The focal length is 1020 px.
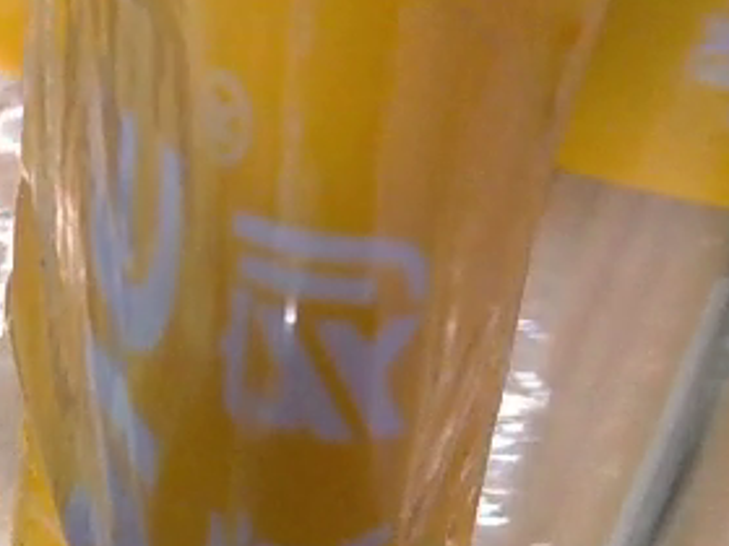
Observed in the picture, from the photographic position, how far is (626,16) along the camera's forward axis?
13.5 cm

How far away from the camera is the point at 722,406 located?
0.15 meters

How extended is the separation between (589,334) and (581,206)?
0.02 m

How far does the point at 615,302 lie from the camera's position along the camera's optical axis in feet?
0.50

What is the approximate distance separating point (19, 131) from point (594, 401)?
9.5 centimetres

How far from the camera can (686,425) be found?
6.26 inches

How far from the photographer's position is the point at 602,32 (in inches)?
5.35

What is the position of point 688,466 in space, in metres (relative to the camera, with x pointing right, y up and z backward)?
(0.048, -0.029, -0.160)

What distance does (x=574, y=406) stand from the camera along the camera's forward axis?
159 mm

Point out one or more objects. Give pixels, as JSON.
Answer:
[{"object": "yellow-orange spaghetti bag", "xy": [285, 243]}]

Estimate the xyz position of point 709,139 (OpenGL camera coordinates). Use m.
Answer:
(0.046, 0.018, -0.142)

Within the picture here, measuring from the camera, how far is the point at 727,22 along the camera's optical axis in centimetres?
13.7

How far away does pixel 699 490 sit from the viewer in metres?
0.16

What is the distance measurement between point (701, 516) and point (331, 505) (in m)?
0.11

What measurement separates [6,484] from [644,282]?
0.11 metres
